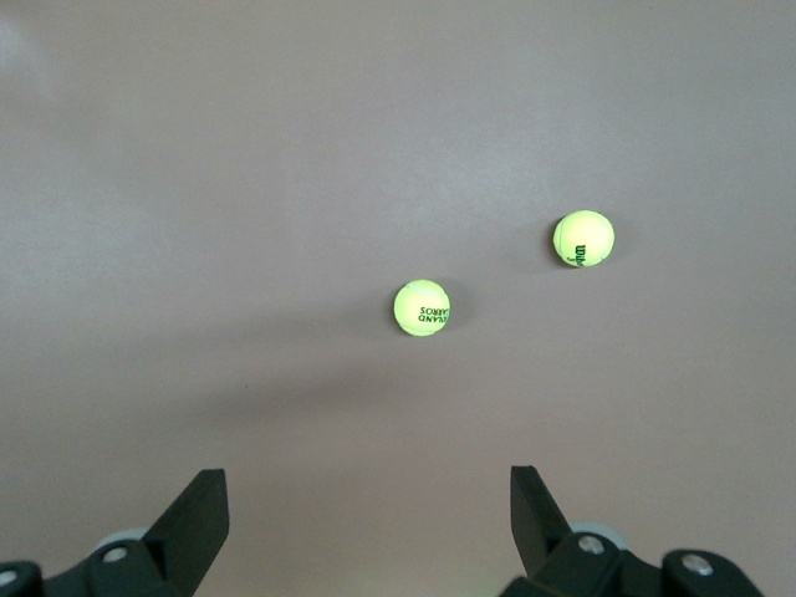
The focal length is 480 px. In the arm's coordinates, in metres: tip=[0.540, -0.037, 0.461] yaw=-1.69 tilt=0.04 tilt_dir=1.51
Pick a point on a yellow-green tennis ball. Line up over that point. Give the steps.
Yellow-green tennis ball: pixel (421, 310)
Spot straight below the gripper: (402, 309)
Error right in the image ≈ 0.022 m
Error up in the image ≈ 0.000 m
Image right, in the arm's axes = (cos(yaw), sin(yaw)) = (cos(-1.69), sin(-1.69)) = (-0.119, -0.993)
Image up, in the arm's axes = (-sin(yaw), cos(yaw)) = (0.993, -0.119)
Move = error right · image right + error up · image up = 0.022 · (-0.119, -0.993) + 0.000 · (0.993, -0.119) = (-0.003, -0.022) m
New position = tip + move = (0.540, -0.037) + (-0.003, -0.022) = (0.537, -0.059) m
Distance to move = √((-0.003)² + (-0.022)²) = 0.022 m
Already lined up (within 0.02 m)? 0.022 ≥ 0.02, so no
